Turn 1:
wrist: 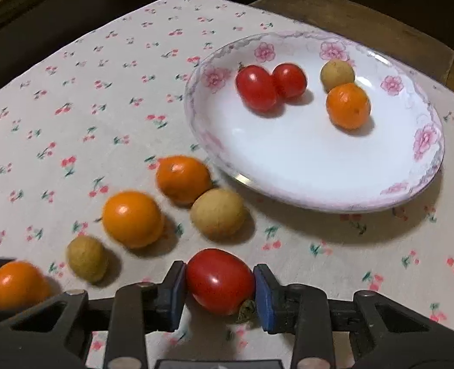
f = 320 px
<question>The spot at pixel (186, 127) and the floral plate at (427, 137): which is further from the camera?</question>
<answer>The spot at pixel (186, 127) is more distant.</answer>
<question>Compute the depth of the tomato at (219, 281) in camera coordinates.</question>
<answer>Somewhere near 130 millimeters.</answer>
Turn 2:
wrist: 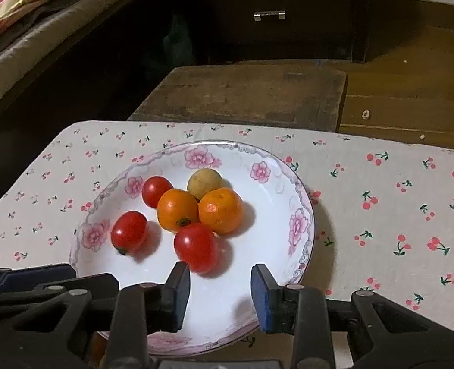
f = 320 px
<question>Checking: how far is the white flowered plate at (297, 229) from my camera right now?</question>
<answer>Its depth is about 215 millimeters.</answer>
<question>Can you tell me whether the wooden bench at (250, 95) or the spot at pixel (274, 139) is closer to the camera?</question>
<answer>That's the spot at pixel (274, 139).</answer>
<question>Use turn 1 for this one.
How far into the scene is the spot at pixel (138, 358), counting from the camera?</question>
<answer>Around 58 millimeters.</answer>
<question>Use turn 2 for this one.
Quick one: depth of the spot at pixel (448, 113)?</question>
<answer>The spot at pixel (448, 113) sits about 680 millimeters away.</answer>
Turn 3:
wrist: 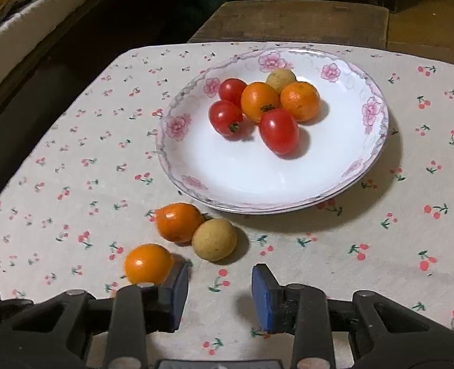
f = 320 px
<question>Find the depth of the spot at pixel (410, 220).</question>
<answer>About 199 millimeters.</answer>
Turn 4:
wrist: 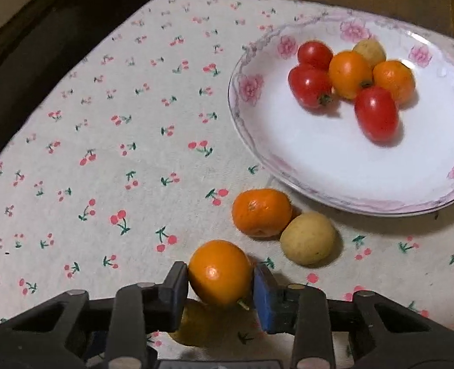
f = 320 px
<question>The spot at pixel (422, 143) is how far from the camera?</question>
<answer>Roughly 195 millimeters.</answer>
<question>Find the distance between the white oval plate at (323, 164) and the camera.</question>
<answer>Roughly 202 millimeters from the viewpoint.</answer>
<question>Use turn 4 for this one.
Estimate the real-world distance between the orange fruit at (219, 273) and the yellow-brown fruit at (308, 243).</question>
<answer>Roughly 54 millimeters in a straight line.</answer>
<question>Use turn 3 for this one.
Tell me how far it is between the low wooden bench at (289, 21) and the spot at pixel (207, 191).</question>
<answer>The distance is about 313 millimeters.</answer>
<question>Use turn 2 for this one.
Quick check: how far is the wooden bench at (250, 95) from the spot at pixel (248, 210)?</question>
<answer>Best guess: 202 millimeters.</answer>
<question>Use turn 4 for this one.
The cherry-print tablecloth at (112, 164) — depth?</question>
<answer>It's roughly 238 millimeters from the lens.</answer>
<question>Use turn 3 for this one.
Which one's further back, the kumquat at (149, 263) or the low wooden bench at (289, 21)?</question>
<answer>The low wooden bench is further away.</answer>
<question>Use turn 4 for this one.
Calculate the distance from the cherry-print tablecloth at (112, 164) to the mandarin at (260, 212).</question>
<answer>Around 130 millimeters.</answer>
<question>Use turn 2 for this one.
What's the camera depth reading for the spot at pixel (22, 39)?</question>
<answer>Approximately 424 millimeters.</answer>
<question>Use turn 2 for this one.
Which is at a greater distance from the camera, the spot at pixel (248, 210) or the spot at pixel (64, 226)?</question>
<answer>The more distant is the spot at pixel (64, 226).</answer>
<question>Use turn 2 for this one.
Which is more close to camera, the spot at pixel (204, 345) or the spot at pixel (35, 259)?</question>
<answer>The spot at pixel (204, 345).</answer>
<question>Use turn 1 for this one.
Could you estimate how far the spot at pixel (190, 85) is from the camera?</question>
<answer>It's roughly 219 millimeters from the lens.</answer>
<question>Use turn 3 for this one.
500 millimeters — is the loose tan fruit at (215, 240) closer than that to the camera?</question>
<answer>Yes</answer>
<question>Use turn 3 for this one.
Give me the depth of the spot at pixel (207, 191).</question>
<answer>Roughly 234 millimeters from the viewpoint.</answer>
